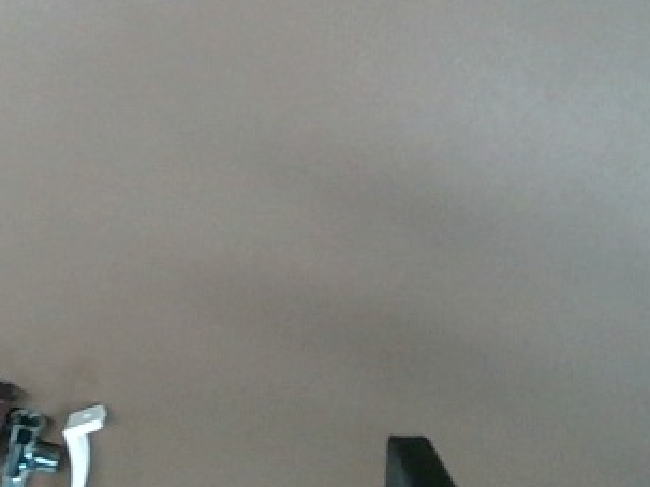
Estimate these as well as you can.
If I drew a straight line from the spot at (485, 320) to the spot at (63, 125), how long would it be in mm? A rough figure will do.
326 mm
Range to the spot at (63, 125) in mm? A rough figure will do.
527 mm
What is the distance between the camera and the spot at (157, 447) in mm? A rough figure will do.
598 mm
Give me the depth of the spot at (378, 342). (in mm) A rough figure will do.
610 mm
Quick one: depth of the spot at (455, 106) in mm? A rough figure will do.
577 mm
Tell me how far into the scene the spot at (485, 320) sits, measured from the camera. (in mm) A rough figure will do.
622 mm
What distance is there between the spot at (52, 262) and the spot at (575, 277) in mm? A rough figure will do.
368 mm
